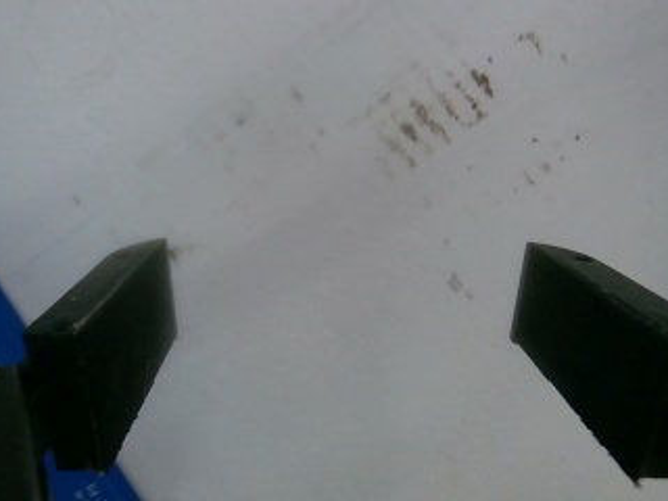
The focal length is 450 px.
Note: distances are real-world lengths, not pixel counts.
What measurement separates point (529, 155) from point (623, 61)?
0.225 feet

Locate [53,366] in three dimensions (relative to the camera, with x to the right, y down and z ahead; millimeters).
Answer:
(-42, 17, 64)

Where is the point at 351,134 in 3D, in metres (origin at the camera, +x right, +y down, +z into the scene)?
(0.008, -0.058, 0.229)

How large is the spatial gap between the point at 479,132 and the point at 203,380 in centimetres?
18.7

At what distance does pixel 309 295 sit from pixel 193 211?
72 millimetres

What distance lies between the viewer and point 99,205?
0.218m

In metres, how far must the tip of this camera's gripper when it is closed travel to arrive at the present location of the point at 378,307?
0.121

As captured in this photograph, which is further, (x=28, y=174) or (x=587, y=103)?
(x=587, y=103)

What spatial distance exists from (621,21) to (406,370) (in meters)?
0.208

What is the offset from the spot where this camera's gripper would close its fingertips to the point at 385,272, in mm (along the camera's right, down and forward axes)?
(24, 5, 117)

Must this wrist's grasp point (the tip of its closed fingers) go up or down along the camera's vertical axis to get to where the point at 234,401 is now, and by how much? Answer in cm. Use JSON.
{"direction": "down", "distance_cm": 7.0}

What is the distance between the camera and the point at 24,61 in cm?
21.6

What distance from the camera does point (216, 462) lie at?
22.4 centimetres

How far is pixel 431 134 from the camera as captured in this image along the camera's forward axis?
0.761 feet

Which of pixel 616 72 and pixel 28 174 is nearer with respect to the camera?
pixel 28 174

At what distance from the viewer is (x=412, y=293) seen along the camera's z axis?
0.231 meters

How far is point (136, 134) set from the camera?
22.0 centimetres

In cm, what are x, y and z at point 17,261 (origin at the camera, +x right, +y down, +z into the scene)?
(-16.0, 0.6, 21.5)

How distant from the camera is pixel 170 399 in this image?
0.222 m

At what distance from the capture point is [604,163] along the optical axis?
24.0cm

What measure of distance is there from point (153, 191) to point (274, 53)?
9.2 cm

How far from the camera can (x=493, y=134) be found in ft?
0.770

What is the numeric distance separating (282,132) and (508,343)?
155 millimetres

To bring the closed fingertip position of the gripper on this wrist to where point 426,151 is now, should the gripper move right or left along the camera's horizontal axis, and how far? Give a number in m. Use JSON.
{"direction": "right", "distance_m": 0.045}
